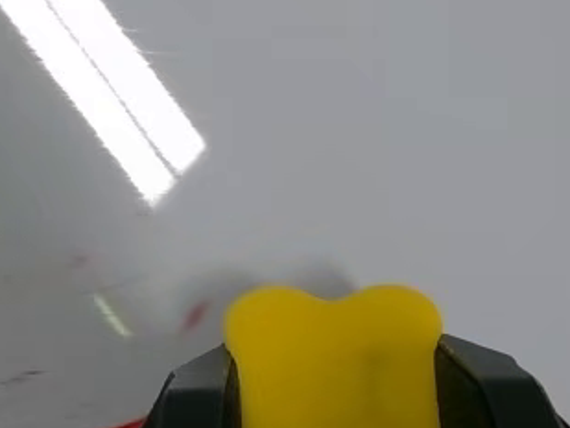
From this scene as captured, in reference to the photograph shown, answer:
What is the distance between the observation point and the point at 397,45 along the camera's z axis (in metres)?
0.131

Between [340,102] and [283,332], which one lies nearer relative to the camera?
[283,332]

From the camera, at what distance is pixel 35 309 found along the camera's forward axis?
0.111 meters

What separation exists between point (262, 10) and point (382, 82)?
0.024 meters

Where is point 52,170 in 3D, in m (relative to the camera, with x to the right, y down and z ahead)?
(-0.037, -0.007, 0.117)

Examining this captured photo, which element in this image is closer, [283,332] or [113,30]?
[283,332]

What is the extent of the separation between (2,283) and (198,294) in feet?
0.100

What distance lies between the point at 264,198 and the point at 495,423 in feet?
0.197

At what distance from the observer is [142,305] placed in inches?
4.52

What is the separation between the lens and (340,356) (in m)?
0.091

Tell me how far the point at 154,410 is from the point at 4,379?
0.043 meters

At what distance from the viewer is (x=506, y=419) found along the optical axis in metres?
0.073

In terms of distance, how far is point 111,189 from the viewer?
11.8cm

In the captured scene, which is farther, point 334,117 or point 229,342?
point 334,117

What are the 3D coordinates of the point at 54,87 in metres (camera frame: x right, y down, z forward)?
(-0.037, -0.020, 0.119)

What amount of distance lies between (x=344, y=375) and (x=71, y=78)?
67mm

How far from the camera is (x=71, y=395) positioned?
0.109 m

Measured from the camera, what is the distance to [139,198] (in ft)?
0.387

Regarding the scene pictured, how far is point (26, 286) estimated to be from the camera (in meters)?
0.112

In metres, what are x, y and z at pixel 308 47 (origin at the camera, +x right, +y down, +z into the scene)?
(0.004, -0.028, 0.128)

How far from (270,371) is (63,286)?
4.1 cm
